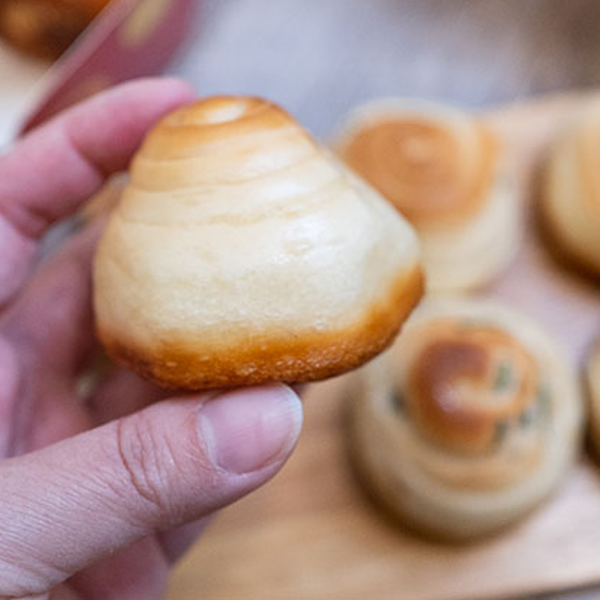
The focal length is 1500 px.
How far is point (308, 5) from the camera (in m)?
0.400
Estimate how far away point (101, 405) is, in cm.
30.7
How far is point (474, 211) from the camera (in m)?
0.346
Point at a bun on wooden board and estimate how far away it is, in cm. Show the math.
Position in the image: (463, 418)
Opposite edges: (399, 520), (530, 319)
Size in pixels = sqrt((530 - 399)^2 + (520 - 319)^2) = 240 px
True size: about 5.2 cm
Depth = focal length * true size / size in pixels = 1500 * 5.2 / 240 = 32.5 cm
